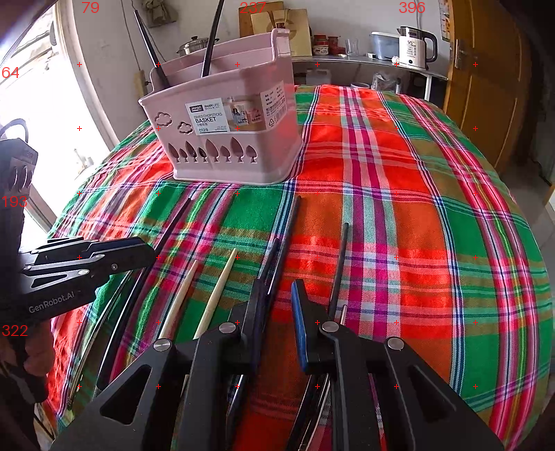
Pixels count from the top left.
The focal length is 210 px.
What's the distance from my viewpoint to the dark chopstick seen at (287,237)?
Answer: Estimated at 15.6cm.
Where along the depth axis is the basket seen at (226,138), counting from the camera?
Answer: About 17.4cm from the camera.
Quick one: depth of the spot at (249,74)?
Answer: 11.9cm from the camera.
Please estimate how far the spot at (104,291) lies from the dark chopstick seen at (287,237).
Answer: About 17.8cm.
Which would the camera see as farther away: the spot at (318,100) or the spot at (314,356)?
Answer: The spot at (318,100) is further.
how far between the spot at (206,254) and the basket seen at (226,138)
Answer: Somewhere around 10.2cm.
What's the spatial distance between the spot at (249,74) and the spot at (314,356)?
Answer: Close to 16.7cm.
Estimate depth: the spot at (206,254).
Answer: About 15.8cm from the camera.
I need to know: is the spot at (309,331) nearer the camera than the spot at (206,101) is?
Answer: Yes.
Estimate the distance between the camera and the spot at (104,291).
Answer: It's 14.7cm away.
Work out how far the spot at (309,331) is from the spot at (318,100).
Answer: Around 39.4cm, point to point.
